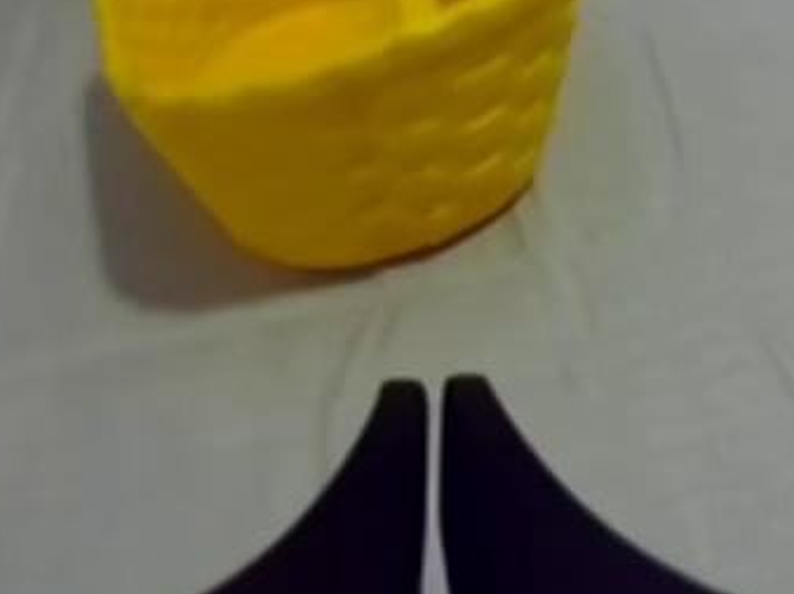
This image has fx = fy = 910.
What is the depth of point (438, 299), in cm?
36.0
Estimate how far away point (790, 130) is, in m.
0.40
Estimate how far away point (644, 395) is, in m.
0.32
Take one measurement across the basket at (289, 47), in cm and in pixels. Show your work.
Physical span ≈ 17.6 cm
Endpoints: (105, 70), (574, 13)
Span in the image = √((574 - 105)² + (70 - 13)²) = 472 px
